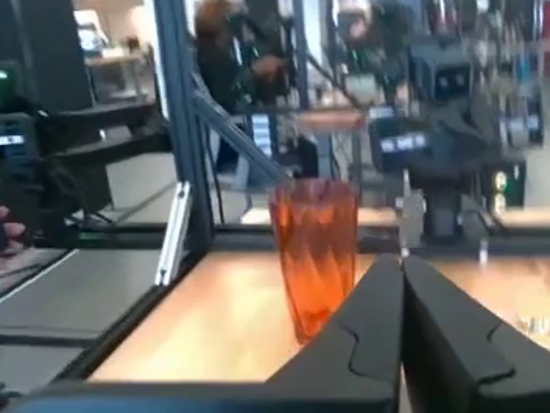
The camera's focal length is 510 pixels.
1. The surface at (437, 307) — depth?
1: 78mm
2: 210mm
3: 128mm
1
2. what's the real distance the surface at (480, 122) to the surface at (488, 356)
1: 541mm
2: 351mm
1
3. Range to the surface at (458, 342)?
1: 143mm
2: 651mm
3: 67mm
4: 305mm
3
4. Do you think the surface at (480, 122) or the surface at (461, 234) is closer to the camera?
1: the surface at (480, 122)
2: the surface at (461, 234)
1
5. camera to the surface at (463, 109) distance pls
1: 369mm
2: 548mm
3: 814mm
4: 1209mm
2
